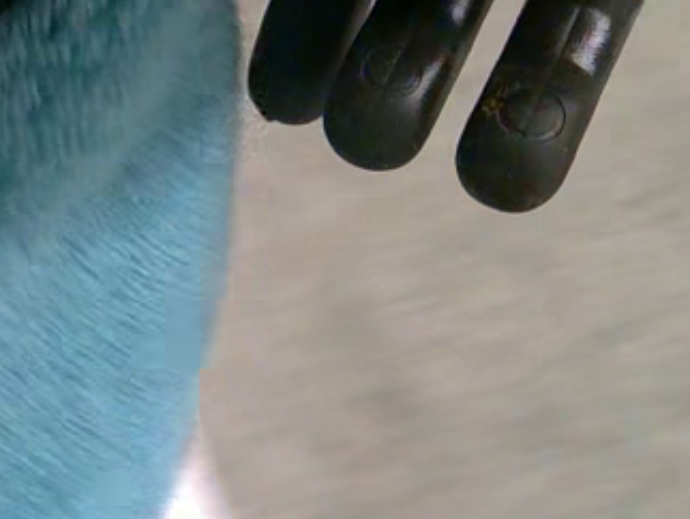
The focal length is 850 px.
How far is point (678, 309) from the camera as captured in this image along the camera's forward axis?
1.857 ft

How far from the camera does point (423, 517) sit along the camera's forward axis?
571 mm

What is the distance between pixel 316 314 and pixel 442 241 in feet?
0.311

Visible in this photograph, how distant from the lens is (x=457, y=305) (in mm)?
561

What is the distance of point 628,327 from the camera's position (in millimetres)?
565

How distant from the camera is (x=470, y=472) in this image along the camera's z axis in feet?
1.866

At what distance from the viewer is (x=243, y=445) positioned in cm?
56.8

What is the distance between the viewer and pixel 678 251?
22.13 inches

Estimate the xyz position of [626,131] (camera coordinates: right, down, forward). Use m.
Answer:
(0.179, -0.083, 0.554)

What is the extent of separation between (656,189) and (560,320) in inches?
4.08

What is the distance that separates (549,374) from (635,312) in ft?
0.222

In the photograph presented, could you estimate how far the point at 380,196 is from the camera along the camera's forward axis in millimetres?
556

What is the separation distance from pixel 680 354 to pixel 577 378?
6.7cm

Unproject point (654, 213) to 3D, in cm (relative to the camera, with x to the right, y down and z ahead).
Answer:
(19.7, -3.1, 56.0)

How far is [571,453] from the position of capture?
56.9cm

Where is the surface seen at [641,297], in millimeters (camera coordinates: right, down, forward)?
(189, 23, 564)
